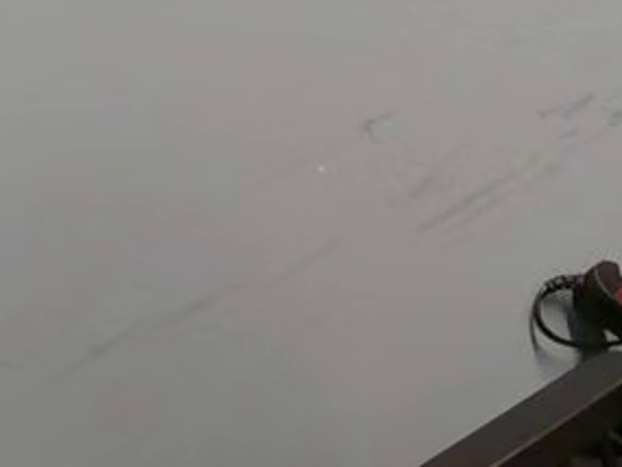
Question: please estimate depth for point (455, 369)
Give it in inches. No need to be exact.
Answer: 19 in.

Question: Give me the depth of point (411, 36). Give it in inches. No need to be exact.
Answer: 17 in.

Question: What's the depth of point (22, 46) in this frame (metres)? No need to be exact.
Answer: 0.36 m.

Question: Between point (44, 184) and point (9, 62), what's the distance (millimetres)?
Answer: 52 mm.

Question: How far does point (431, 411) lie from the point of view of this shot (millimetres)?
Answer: 480 mm.

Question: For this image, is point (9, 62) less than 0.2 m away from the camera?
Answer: No.

